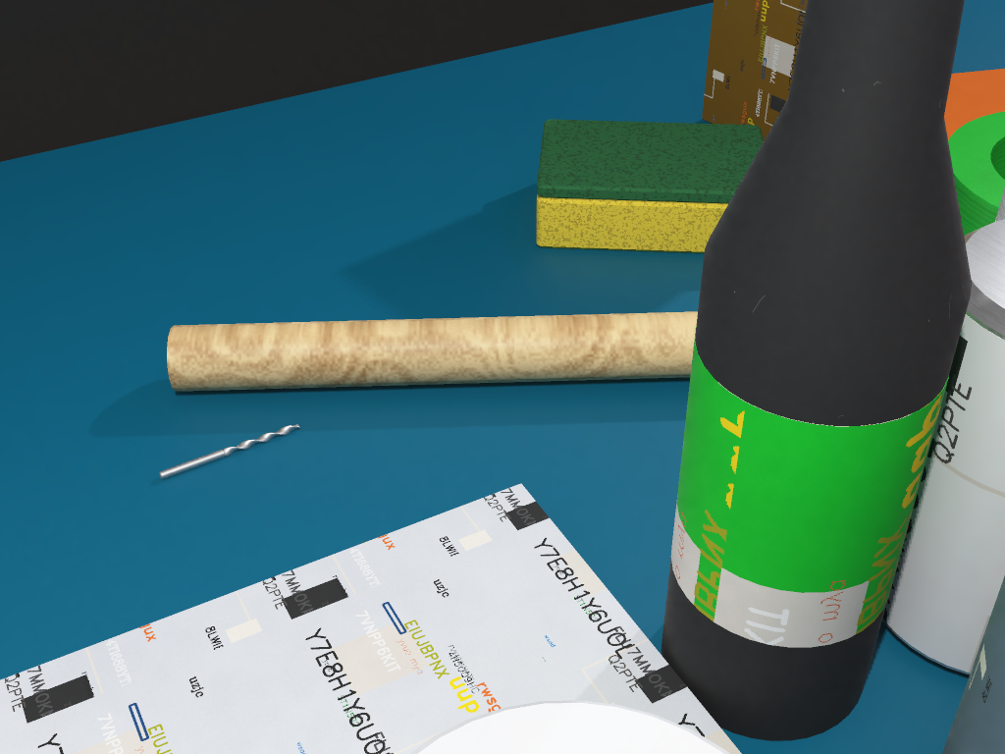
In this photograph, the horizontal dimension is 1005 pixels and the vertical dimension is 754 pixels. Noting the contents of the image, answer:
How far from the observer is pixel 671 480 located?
428 mm

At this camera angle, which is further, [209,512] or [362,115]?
[362,115]

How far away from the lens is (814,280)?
0.257 metres

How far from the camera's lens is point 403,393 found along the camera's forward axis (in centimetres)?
46.8

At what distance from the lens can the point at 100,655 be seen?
355 mm

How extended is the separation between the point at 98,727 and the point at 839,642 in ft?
0.659

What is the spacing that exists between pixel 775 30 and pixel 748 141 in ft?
0.217

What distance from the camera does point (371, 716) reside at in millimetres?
338

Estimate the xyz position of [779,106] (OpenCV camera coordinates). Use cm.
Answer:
(13.6, -13.3, 60.2)

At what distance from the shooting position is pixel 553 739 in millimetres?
190

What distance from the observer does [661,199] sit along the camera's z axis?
0.527 m

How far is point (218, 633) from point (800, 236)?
0.683 ft

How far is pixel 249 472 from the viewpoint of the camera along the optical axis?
1.420 feet

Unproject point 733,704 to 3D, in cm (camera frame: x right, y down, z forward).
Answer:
(6.4, 9.0, 33.8)

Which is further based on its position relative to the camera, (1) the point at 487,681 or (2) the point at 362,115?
(2) the point at 362,115

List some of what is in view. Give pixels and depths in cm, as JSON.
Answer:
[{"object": "sponge", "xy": [638, 183], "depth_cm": 53.0}]

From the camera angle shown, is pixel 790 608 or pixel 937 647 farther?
pixel 937 647

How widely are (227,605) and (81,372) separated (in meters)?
0.154
